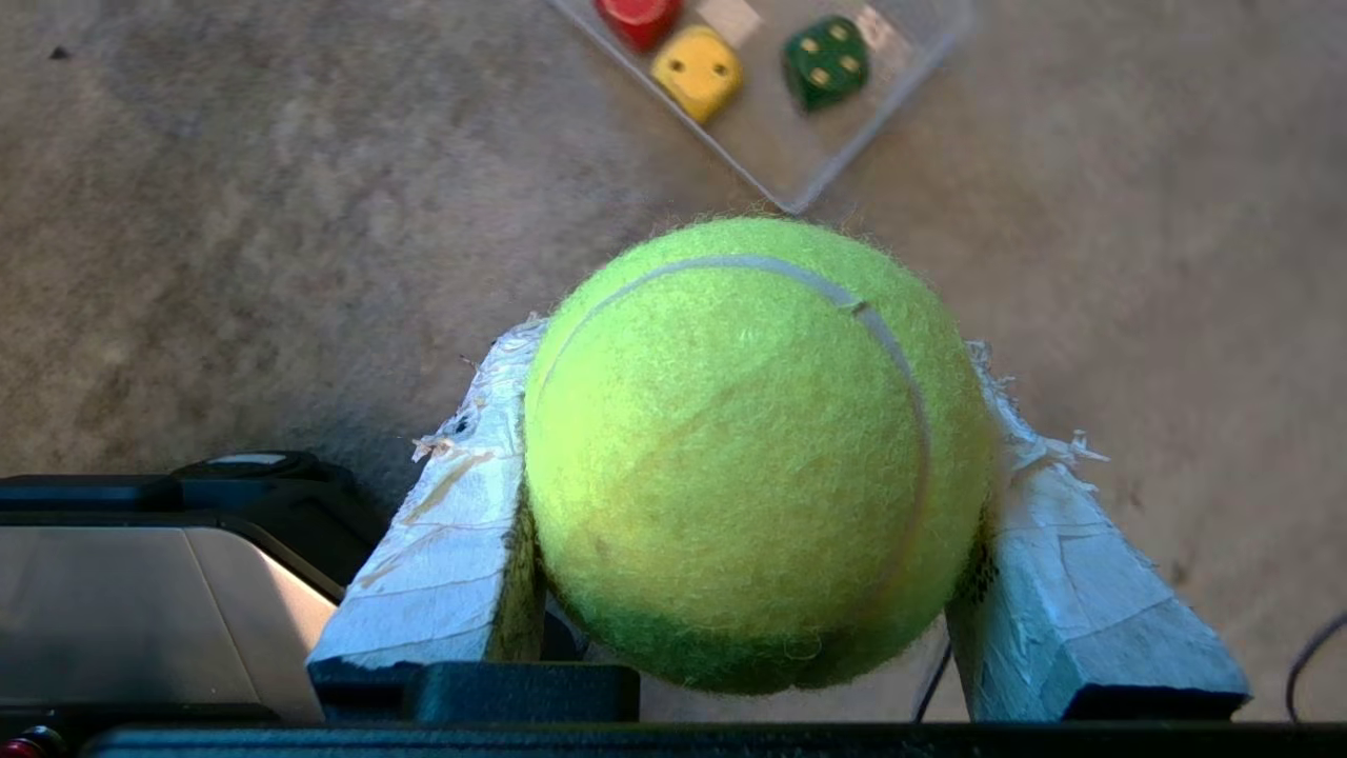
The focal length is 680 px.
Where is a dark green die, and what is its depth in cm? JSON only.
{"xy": [826, 61], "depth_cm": 46.4}
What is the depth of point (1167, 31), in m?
0.51
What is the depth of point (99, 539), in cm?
32.1
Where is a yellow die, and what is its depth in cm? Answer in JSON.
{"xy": [698, 70], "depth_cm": 46.8}
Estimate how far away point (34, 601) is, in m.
0.33
